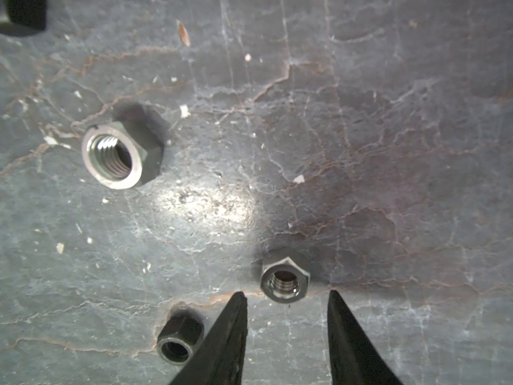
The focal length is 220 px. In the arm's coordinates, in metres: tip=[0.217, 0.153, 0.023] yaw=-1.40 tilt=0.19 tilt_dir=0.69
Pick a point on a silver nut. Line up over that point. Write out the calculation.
Silver nut: pixel (285, 278)
Going straight down, the gripper lands at: (286, 295)
Gap right in the picture ≈ -0.001 m
Gap up in the picture ≈ 0.005 m
Picture right, in the arm's axes = (cos(yaw), sin(yaw)) = (cos(-1.40), sin(-1.40)) = (0.170, -0.985)
Picture up, in the arm's axes = (-sin(yaw), cos(yaw)) = (0.985, 0.170)
Move = gap right × picture right + gap up × picture up = -0.001 × (0.170, -0.985) + 0.005 × (0.985, 0.170) = (0.005, 0.002) m
New position = tip + move = (0.217, 0.153) + (0.005, 0.002) = (0.222, 0.155) m
Length of the move = √(0.005² + 0.002²) = 0.005 m
Lined up to begin with (within 0.02 m)? 0.005 < 0.02, so yes
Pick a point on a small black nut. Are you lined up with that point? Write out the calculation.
Small black nut: pixel (179, 340)
Going straight down, the gripper lands at: (286, 295)
Gap right in the picture ≈ -0.055 m
Gap up in the picture ≈ -0.028 m
Picture right, in the arm's axes = (cos(yaw), sin(yaw)) = (cos(-1.40), sin(-1.40)) = (0.170, -0.985)
Picture up, in the arm's axes = (-sin(yaw), cos(yaw)) = (0.985, 0.170)
Move = gap right × picture right + gap up × picture up = -0.055 × (0.170, -0.985) + (-0.028) × (0.985, 0.170) = (-0.037, 0.049) m
New position = tip + move = (0.217, 0.153) + (-0.037, 0.049) = (0.180, 0.202) m
Length of the move = √((-0.037)² + 0.049²) = 0.061 m
Lined up (within 0.02 m)? 0.061 ≥ 0.02, so no
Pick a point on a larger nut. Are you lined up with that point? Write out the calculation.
Larger nut: pixel (121, 155)
Going straight down, the gripper lands at: (286, 295)
Gap right in the picture ≈ -0.073 m
Gap up in the picture ≈ 0.060 m
Picture right, in the arm's axes = (cos(yaw), sin(yaw)) = (cos(-1.40), sin(-1.40)) = (0.170, -0.985)
Picture up, in the arm's axes = (-sin(yaw), cos(yaw)) = (0.985, 0.170)
Move = gap right × picture right + gap up × picture up = -0.073 × (0.170, -0.985) + 0.060 × (0.985, 0.170) = (0.047, 0.082) m
New position = tip + move = (0.217, 0.153) + (0.047, 0.082) = (0.264, 0.235) m
Length of the move = √(0.047² + 0.082²) = 0.095 m
Lined up (within 0.02 m)? 0.095 ≥ 0.02, so no
